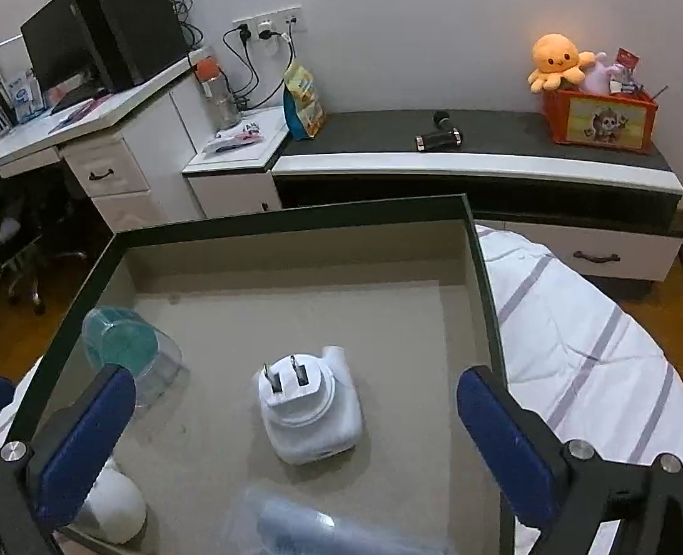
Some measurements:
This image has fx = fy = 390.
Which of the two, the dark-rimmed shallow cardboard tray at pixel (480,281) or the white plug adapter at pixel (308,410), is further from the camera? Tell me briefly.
The farther one is the dark-rimmed shallow cardboard tray.
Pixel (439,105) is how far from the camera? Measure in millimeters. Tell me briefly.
Approximately 1127 millimeters.
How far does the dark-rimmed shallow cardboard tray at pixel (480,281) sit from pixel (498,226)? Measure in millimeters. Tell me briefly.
roughly 838 millimeters
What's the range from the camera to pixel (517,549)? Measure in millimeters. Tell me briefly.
Close to 140 millimeters.
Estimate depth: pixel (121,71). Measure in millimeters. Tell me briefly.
That's 895 millimeters.
